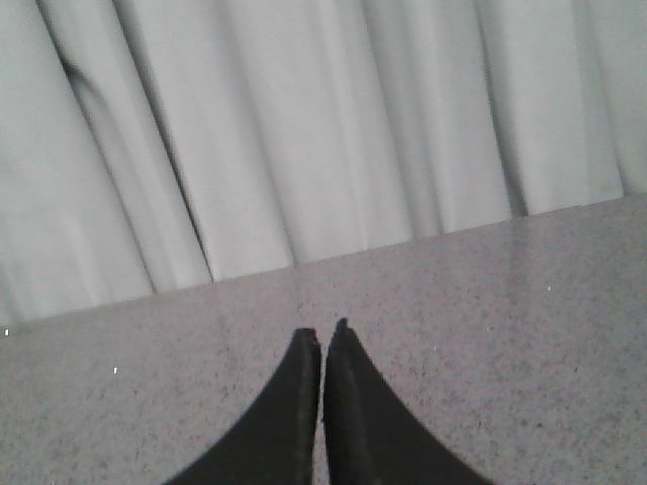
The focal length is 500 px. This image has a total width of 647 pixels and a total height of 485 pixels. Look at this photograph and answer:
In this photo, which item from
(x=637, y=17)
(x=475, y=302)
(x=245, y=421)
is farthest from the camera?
(x=637, y=17)

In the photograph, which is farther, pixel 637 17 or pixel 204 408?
pixel 637 17

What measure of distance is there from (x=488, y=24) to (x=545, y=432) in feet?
1.572

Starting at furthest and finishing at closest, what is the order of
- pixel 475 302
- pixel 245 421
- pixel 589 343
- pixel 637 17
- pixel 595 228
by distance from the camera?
pixel 637 17 → pixel 595 228 → pixel 475 302 → pixel 589 343 → pixel 245 421

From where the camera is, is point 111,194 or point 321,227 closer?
point 111,194

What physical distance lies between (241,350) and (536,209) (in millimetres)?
429

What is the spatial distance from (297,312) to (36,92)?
37.0 centimetres

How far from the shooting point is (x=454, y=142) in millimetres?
612

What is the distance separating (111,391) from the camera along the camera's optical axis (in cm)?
43.1

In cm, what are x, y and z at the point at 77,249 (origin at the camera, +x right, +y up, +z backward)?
(-29.4, -3.2, -59.8)

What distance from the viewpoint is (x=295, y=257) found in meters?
0.653

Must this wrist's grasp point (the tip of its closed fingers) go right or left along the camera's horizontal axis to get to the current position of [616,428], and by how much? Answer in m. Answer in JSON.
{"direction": "right", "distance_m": 0.170}

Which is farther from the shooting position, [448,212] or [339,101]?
[448,212]

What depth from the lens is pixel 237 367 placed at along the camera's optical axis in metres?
0.429

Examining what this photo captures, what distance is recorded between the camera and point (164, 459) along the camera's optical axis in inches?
13.27

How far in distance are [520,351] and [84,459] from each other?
32.4cm

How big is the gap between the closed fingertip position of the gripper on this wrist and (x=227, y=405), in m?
0.294

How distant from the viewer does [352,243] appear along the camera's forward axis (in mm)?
647

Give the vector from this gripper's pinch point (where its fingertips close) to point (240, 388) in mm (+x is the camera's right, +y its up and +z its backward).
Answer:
(-67, -99, -283)

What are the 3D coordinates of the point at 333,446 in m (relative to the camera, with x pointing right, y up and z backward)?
(0.002, -0.044, -0.098)

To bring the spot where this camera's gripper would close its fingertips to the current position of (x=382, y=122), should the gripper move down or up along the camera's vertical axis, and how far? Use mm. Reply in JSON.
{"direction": "up", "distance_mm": 152}

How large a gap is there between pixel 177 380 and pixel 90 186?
10.73 inches

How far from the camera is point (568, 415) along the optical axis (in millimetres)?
307

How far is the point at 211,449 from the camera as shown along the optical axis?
0.226ft

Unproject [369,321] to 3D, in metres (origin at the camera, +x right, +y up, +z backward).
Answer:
(0.042, -0.092, -0.463)

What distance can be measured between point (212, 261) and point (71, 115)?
0.746 ft

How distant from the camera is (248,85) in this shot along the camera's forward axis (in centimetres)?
59.3
